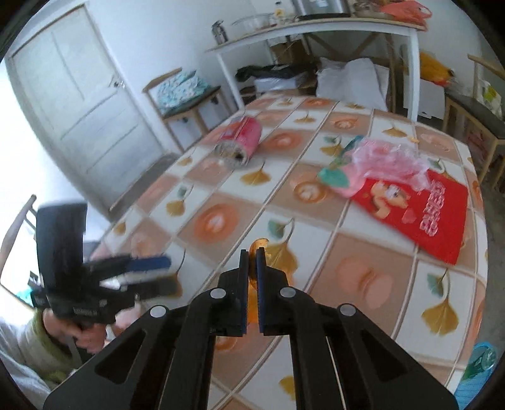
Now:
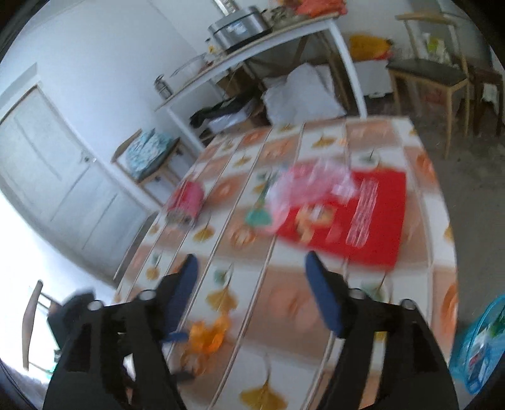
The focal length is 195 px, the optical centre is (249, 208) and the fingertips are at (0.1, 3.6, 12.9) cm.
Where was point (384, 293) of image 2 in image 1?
[443, 288]
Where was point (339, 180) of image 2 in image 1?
[417, 170]
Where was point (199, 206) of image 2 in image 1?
[254, 147]
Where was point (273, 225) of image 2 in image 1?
[349, 189]
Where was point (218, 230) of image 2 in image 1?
[276, 178]
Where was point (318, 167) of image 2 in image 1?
[399, 151]
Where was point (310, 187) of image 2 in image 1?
[389, 166]
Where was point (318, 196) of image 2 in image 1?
[393, 177]
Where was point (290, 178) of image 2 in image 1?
[369, 150]
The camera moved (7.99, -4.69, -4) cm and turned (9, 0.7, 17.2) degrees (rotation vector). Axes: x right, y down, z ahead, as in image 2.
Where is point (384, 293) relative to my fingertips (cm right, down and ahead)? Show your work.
In image 1: (443, 288)
Lens distortion: too large to triangulate
Estimated depth ≈ 13.8 cm
Right of the camera ≈ 12.7 cm
Down from the camera ≈ 8.0 cm
Offset = (right, down, depth) − fingertips = (12.7, 8.0, 13.8) − (0.1, 3.6, 12.9) = (12.6, 4.4, 0.9) cm
Between the fingers? no
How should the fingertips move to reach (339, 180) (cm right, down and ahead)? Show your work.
In image 1: (417, 170)
Lens distortion: too large to triangulate
Estimated depth ≈ 23.2 cm
Right of the camera ≈ 11.6 cm
Down from the camera ≈ -3.7 cm
Offset = (right, down, depth) − fingertips = (11.6, -3.7, 23.2) − (0.1, 3.6, 12.9) = (11.5, -7.3, 10.3) cm
Between the fingers? no
